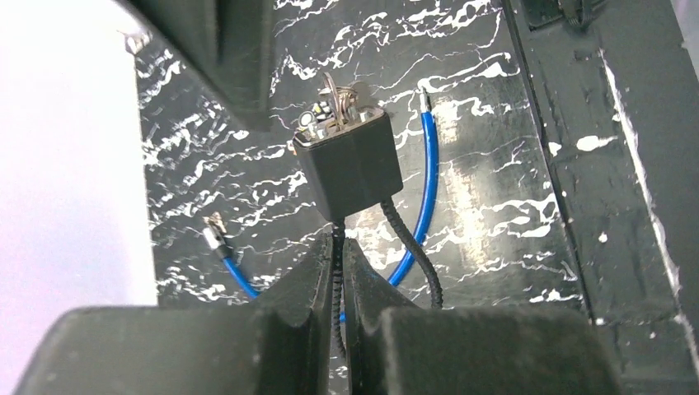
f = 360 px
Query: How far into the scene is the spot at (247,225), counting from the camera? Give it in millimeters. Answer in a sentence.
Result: Seen from the camera, the spot at (247,225) lies at a depth of 571 millimeters.
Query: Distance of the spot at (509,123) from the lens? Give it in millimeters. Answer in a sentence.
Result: The distance from the camera to the spot at (509,123) is 375 millimeters.
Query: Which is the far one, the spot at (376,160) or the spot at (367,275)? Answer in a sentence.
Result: Checking the spot at (376,160) against the spot at (367,275), the farther from the camera turns out to be the spot at (376,160).
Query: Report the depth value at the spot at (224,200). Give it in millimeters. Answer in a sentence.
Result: The camera's distance to the spot at (224,200) comes out to 602 millimeters.
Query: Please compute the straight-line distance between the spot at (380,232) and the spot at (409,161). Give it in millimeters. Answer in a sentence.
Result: In the real scene, the spot at (380,232) and the spot at (409,161) are separated by 95 millimeters, point to point.
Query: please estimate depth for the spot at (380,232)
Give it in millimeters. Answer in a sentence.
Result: Looking through the camera, the spot at (380,232) is about 448 millimeters away.
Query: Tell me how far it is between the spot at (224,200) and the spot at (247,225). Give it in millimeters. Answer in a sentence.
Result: The actual distance between the spot at (224,200) and the spot at (247,225) is close to 70 millimeters.
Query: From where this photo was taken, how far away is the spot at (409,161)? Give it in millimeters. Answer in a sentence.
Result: The spot at (409,161) has a depth from the camera of 431 millimeters.
